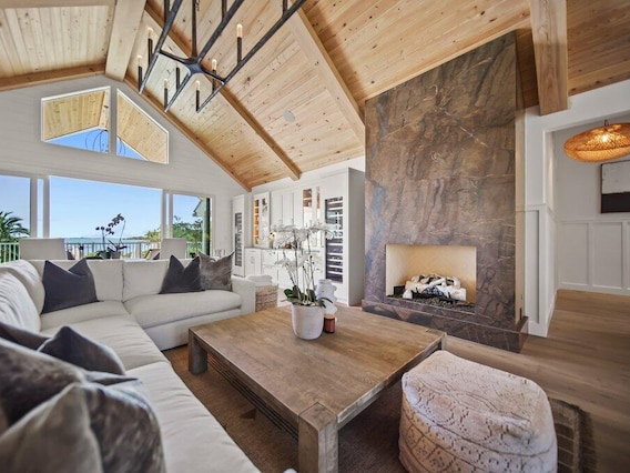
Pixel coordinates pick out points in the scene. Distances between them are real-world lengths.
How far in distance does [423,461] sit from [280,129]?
4.72 meters

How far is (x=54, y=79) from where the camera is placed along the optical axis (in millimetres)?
3940

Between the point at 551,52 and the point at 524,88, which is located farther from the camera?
the point at 524,88

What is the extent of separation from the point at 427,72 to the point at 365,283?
264 cm

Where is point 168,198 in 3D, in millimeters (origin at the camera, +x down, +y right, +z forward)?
(-824, -3200, 5497)

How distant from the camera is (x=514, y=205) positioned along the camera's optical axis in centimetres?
257

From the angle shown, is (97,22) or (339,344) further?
(97,22)

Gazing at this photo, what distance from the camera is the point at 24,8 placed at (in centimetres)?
257

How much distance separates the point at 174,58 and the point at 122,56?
2904 mm

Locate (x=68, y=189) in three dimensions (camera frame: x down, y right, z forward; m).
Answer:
(-0.84, -4.44, 4.45)

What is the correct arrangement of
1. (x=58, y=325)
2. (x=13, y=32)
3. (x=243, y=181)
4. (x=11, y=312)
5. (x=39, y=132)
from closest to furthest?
(x=11, y=312)
(x=58, y=325)
(x=13, y=32)
(x=39, y=132)
(x=243, y=181)

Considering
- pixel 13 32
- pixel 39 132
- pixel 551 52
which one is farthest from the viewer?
pixel 39 132

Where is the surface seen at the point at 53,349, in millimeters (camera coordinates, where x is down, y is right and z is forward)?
(273, -633, 598)

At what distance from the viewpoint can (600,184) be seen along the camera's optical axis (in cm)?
476

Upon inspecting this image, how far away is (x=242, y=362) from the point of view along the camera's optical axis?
4.55ft

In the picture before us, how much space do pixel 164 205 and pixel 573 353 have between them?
652 centimetres

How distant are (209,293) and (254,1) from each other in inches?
133

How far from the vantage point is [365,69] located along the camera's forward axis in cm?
341

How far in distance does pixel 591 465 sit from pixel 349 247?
10.2 feet

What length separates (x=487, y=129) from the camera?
2.70m

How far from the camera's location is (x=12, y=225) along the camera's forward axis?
3814 mm

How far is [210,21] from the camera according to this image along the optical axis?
3364 mm

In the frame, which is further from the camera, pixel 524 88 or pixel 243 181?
pixel 243 181
